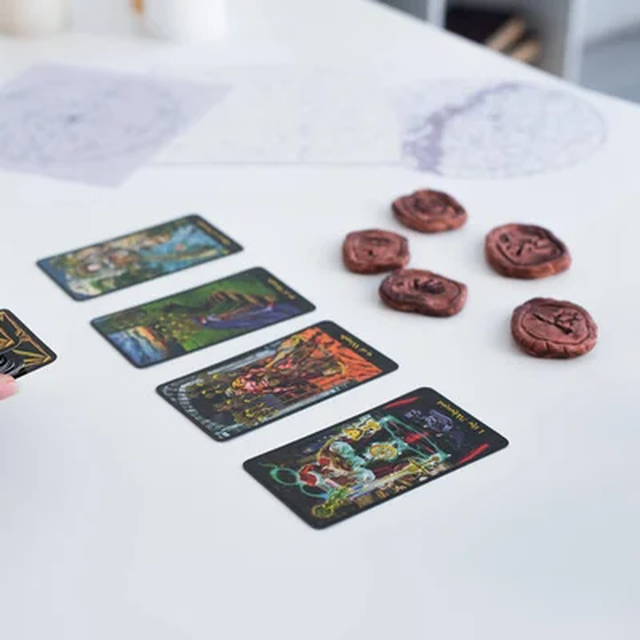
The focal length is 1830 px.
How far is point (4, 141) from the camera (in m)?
1.058
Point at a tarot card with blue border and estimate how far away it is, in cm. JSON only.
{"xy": [375, 456], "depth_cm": 75.8}
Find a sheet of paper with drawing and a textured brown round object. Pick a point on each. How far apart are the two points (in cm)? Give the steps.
Sheet of paper with drawing: pixel (391, 124), depth ≈ 104.3 cm
Textured brown round object: pixel (554, 328), depth ≈ 81.9 cm
Offset across the image ≈ 12.4 cm
Depth offset = 104.3 − 81.9 = 22.4 cm
Straight-line distance = √(offset across the image² + depth offset²) = √(12.4² + 22.4²) = 25.6 cm
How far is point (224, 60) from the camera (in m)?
1.165
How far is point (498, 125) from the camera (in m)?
1.033
